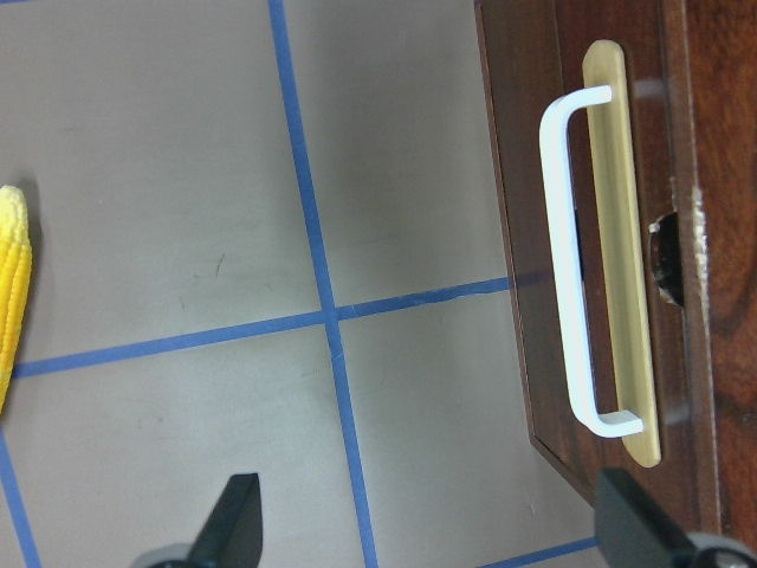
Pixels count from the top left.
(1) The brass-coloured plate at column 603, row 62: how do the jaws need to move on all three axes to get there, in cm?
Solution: Right by 8.6 cm, up by 14.7 cm and forward by 10.2 cm
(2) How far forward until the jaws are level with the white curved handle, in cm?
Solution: Roughly 10.7 cm
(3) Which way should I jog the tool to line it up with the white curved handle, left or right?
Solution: Right
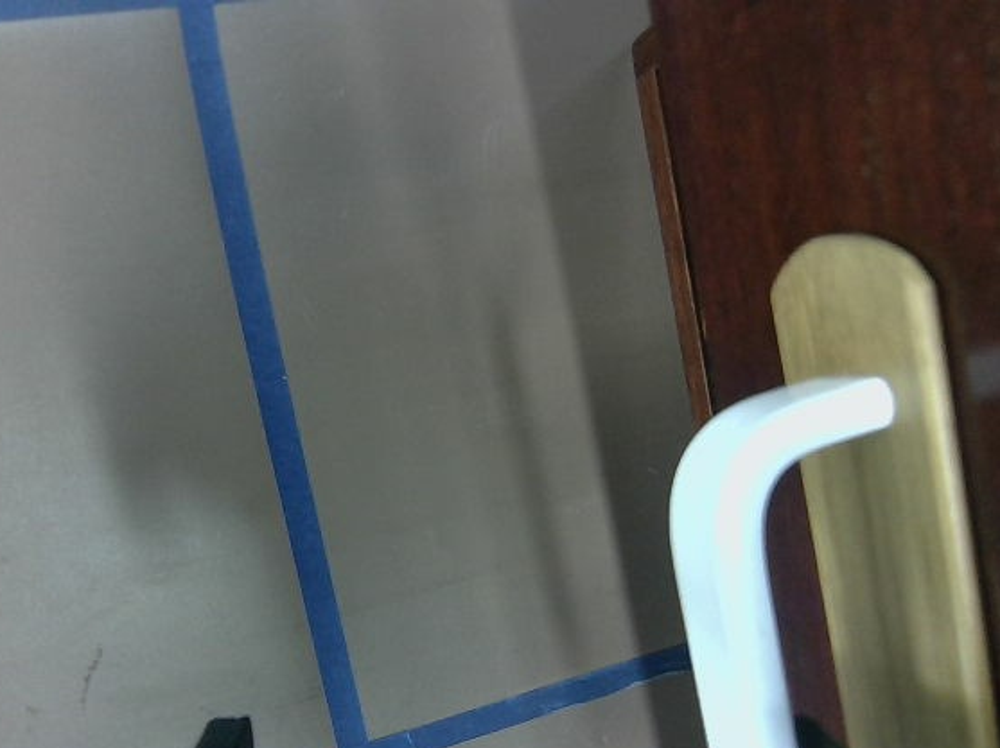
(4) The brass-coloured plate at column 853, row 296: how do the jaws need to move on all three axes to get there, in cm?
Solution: Right by 6.0 cm, up by 8.3 cm and back by 0.5 cm
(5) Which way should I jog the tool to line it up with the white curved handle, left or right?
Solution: Right
